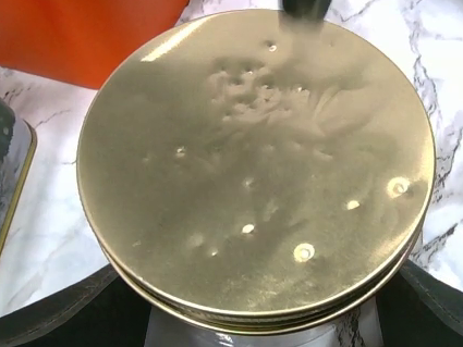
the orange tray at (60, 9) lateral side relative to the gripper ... left
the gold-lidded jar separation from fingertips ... 64 millimetres
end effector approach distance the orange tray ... 66 millimetres
